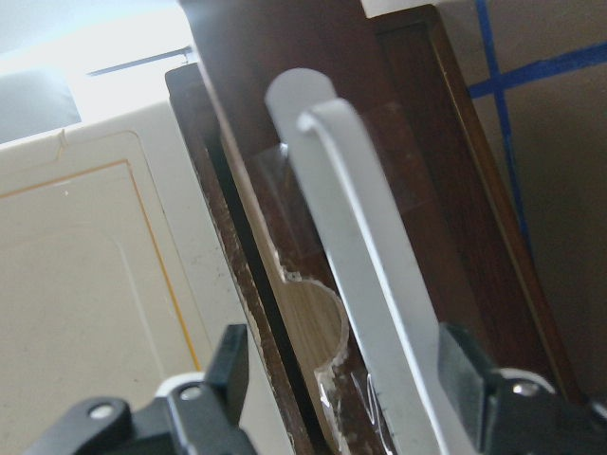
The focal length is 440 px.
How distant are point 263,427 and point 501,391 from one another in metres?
0.216

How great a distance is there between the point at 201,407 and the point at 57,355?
8.81 inches

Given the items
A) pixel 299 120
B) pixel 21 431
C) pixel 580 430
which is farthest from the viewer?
pixel 21 431

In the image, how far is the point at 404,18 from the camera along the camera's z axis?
12.84 inches

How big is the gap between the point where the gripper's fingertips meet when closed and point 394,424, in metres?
0.054

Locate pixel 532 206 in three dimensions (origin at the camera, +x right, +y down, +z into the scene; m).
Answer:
(0.153, -0.014, 0.306)

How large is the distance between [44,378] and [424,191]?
251 millimetres

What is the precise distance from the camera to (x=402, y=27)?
32.5cm

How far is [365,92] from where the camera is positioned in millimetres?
195

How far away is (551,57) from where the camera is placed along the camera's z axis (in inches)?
9.79

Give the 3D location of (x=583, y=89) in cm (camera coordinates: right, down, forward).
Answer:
(14.6, -7.3, 23.7)

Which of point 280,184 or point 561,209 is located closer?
point 280,184

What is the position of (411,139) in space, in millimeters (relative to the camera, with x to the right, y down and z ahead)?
(45, -39, 202)

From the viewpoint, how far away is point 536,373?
0.316m

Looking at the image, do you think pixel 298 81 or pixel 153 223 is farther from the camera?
pixel 153 223

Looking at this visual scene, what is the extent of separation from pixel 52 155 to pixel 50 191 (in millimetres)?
23

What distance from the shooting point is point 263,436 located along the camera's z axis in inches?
11.25

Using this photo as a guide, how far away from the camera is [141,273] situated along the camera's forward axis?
28.6 centimetres

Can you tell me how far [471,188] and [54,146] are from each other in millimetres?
284

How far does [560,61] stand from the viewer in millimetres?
245

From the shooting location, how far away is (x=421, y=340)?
158 mm

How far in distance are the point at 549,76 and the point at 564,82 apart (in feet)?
0.037

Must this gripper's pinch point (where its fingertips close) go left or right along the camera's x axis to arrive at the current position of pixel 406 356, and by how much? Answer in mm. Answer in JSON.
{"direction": "right", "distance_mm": 23}

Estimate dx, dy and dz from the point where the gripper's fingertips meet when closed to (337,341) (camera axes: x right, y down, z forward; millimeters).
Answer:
(0, 14, 43)

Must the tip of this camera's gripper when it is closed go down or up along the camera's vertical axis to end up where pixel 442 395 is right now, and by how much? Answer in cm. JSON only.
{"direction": "down", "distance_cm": 2.2}

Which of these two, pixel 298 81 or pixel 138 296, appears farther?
pixel 138 296

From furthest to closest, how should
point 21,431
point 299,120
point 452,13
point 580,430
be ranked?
point 452,13
point 21,431
point 299,120
point 580,430
